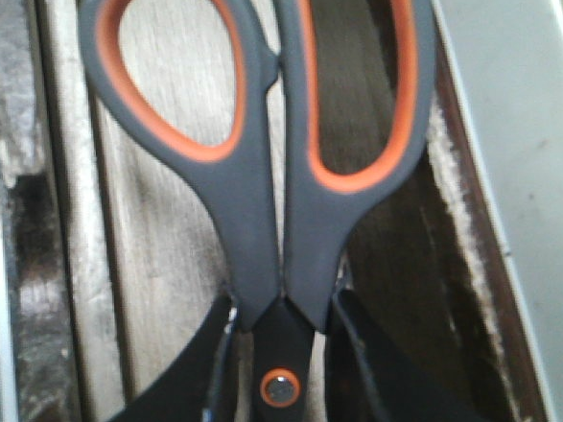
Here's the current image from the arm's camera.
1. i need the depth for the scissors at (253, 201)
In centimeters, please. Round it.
10
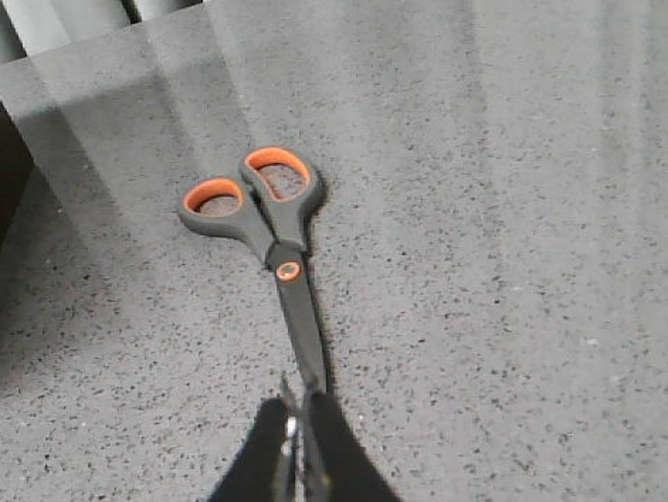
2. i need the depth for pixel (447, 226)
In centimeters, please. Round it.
33
